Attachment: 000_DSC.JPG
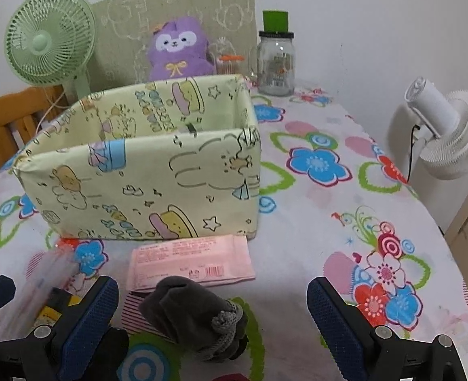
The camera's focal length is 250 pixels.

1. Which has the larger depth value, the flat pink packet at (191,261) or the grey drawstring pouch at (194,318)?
flat pink packet
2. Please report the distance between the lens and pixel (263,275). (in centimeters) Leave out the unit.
17.7
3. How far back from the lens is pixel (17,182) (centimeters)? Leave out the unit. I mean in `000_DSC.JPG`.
29.9
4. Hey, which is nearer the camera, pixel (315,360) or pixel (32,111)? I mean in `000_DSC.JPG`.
pixel (315,360)
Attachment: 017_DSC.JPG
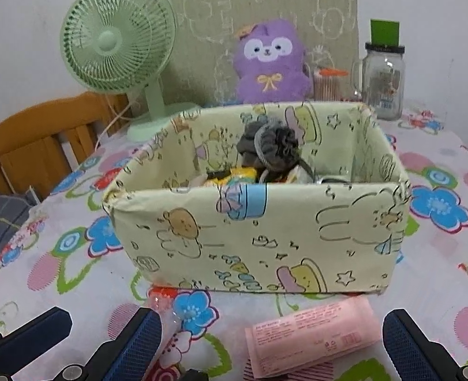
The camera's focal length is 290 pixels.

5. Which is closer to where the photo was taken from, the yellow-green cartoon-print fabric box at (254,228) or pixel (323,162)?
yellow-green cartoon-print fabric box at (254,228)
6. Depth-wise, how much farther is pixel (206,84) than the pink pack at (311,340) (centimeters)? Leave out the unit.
49.2
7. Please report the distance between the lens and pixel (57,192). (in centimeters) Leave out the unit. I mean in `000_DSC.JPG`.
15.9
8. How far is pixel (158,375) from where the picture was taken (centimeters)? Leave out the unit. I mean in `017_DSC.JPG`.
16.7
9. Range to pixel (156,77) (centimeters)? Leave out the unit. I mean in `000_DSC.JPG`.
47.4
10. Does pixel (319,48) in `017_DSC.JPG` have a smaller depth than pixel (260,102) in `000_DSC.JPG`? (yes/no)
no
